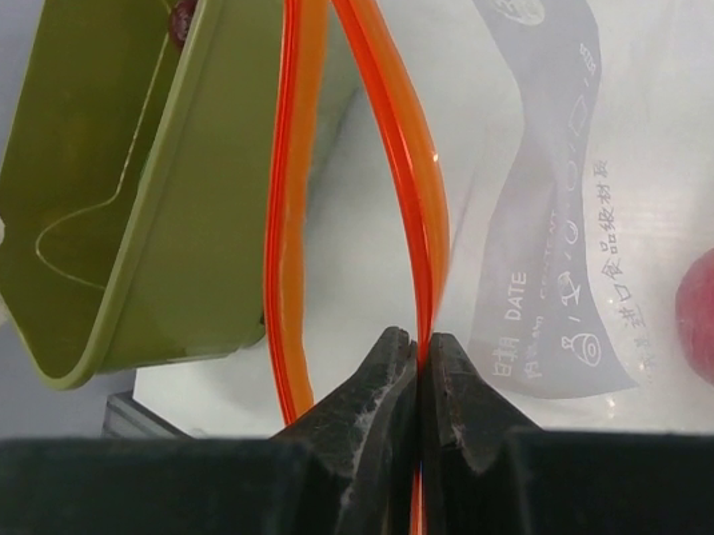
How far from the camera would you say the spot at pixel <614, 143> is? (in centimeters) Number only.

33.6

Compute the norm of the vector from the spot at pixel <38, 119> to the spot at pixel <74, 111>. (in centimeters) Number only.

3.2

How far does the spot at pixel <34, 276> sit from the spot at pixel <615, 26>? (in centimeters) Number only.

56.2

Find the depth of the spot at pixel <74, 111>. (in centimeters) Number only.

60.6

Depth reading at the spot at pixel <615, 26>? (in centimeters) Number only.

34.0

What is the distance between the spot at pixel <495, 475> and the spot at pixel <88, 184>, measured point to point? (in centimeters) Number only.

67.8

